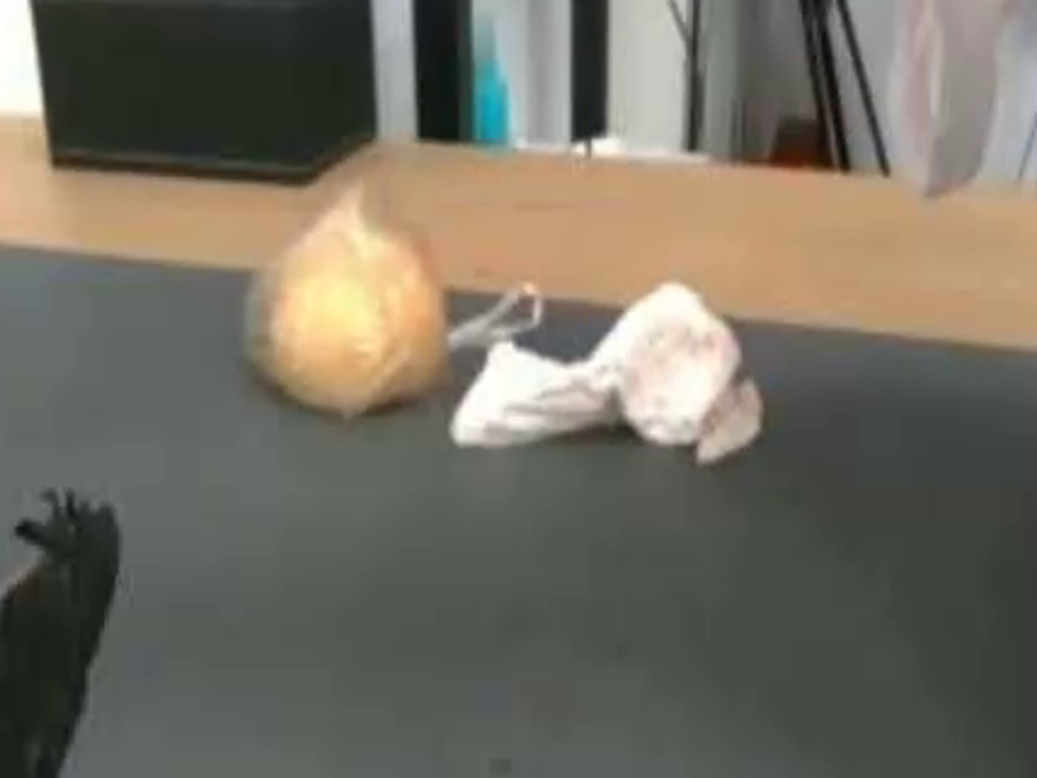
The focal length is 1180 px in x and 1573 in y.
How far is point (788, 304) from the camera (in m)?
0.594
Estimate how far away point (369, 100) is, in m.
0.866
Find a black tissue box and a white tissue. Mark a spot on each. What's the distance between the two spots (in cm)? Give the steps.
Black tissue box: pixel (192, 76), depth ~ 77.5 cm
White tissue: pixel (669, 372), depth ~ 46.5 cm
Offset in the image plane ~ 32.7 cm
Depth offset = 77.5 - 46.5 = 31.0 cm
Total distance = sqrt(offset in the image plane**2 + depth offset**2) = sqrt(32.7**2 + 31.0**2) = 45.1 cm
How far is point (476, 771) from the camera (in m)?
0.329
